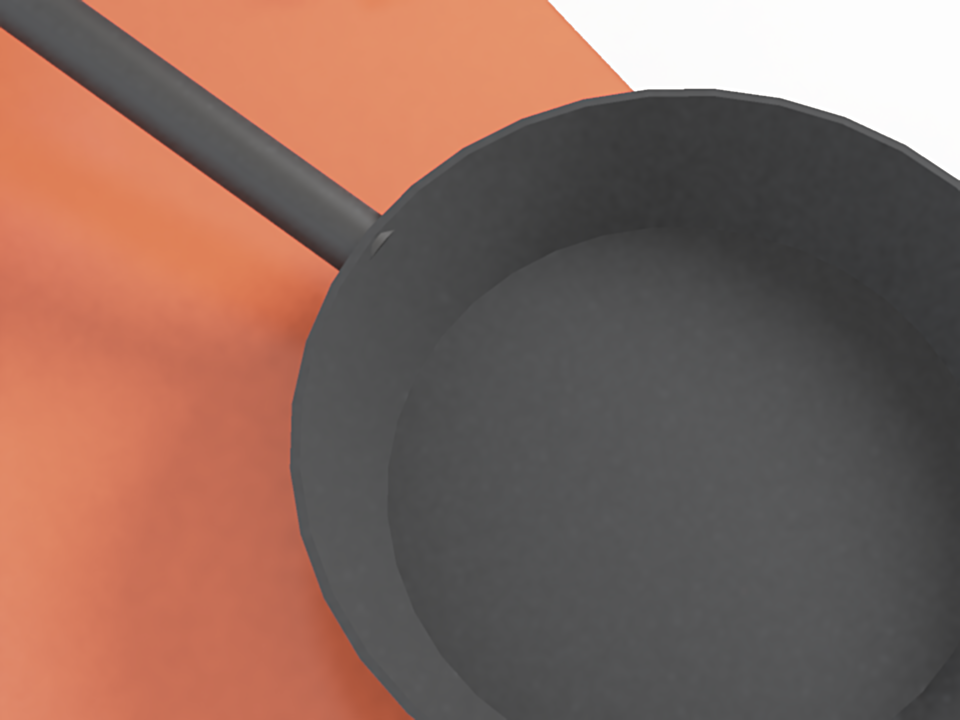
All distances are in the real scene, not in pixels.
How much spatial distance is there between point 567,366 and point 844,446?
0.090 meters

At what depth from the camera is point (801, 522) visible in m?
0.737

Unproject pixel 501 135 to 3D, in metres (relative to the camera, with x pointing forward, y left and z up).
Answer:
(0.751, -0.007, 0.070)

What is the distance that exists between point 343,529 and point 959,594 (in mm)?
186

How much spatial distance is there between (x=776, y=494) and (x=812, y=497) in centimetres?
1.1

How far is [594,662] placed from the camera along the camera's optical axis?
2.352ft

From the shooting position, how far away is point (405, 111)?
0.809 m

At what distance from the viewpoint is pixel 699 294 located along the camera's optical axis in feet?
2.534

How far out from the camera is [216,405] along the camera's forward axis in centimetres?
76.0

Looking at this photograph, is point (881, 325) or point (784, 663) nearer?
point (784, 663)

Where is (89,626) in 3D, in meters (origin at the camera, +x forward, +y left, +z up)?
(0.727, 0.118, -0.080)

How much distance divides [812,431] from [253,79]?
8.81 inches

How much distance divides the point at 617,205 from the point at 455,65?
8.3 centimetres

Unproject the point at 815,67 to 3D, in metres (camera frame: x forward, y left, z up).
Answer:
(0.816, -0.113, 0.099)

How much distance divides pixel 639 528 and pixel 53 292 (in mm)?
204

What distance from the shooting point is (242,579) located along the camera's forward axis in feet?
2.407

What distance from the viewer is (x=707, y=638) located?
720 mm

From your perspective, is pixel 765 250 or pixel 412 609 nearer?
pixel 412 609

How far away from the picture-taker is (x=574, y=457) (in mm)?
747

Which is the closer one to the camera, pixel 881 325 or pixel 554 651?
pixel 554 651

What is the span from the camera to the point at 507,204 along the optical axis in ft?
2.504
